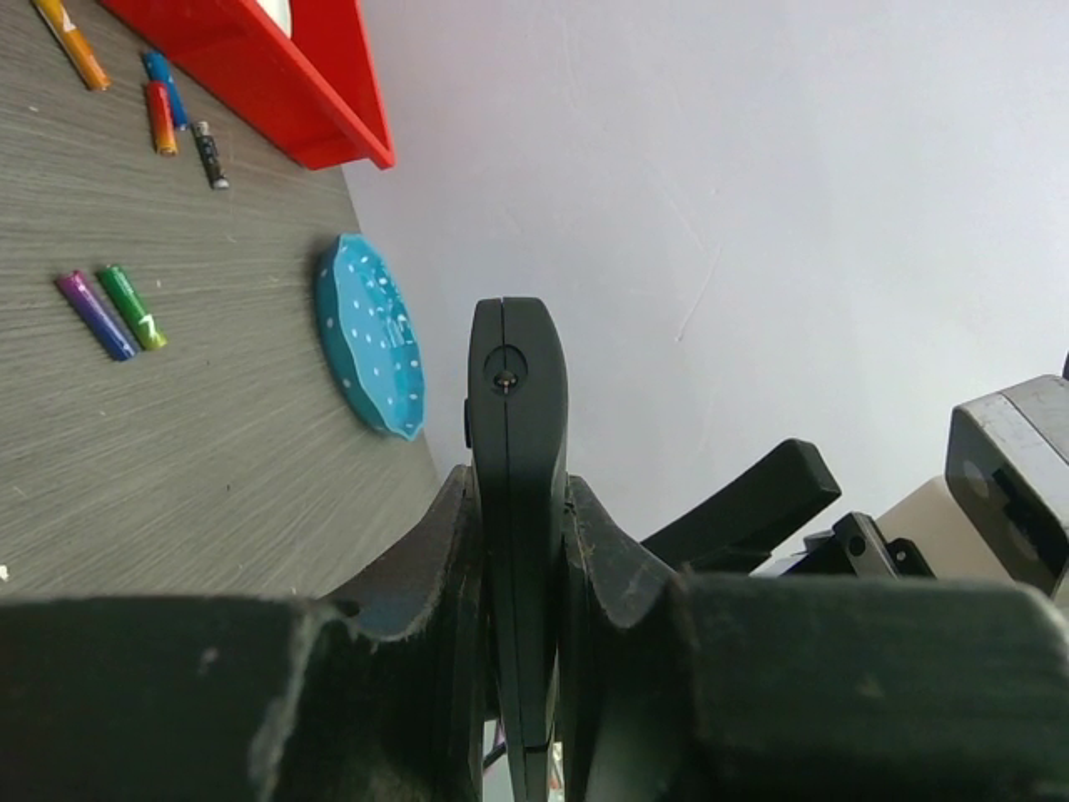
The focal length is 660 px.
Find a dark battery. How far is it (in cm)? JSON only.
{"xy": [206, 142], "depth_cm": 41.7}
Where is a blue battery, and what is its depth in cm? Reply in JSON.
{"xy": [157, 67], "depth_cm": 38.2}
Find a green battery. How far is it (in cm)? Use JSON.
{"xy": [112, 276], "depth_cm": 30.1}
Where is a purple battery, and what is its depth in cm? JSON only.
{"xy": [72, 284], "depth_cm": 27.6}
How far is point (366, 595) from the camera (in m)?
0.076
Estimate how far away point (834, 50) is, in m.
0.684
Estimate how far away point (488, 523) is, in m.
0.095
